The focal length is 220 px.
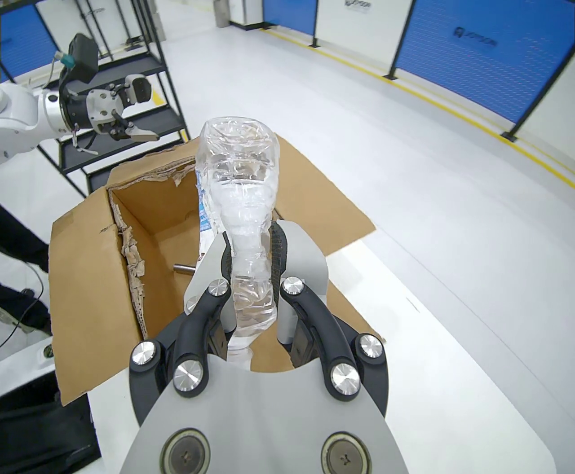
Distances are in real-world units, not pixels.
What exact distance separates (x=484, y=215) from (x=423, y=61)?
189.4 cm

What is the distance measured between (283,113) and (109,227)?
2.005 metres

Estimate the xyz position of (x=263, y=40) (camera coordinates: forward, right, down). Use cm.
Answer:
(317.4, -18.3, -293.9)

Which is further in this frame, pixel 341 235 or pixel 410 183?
pixel 410 183

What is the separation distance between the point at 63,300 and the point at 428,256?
4.706 feet

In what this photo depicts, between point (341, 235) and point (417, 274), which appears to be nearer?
point (341, 235)

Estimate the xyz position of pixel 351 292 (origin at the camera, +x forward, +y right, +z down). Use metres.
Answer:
(0.430, 0.151, 0.124)

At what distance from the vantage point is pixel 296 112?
6.524 feet

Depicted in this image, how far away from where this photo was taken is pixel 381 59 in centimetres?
246.7

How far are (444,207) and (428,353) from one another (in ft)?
4.379

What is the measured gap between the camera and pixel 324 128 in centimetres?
184.6

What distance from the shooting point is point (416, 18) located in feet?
6.389

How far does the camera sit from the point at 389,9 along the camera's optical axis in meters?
2.102

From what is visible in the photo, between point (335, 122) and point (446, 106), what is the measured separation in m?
1.277

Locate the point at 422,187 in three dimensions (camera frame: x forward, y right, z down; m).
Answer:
(1.441, 1.016, -0.302)

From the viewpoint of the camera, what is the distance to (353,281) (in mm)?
441

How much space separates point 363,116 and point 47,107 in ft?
7.162

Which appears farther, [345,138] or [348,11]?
[348,11]

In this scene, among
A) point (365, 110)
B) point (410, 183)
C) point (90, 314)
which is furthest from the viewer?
point (365, 110)

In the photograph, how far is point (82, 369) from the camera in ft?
0.765

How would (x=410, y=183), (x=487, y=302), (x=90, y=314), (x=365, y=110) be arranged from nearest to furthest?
(x=90, y=314)
(x=487, y=302)
(x=410, y=183)
(x=365, y=110)

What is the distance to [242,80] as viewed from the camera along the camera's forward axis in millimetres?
2370

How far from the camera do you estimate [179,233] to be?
1.648ft
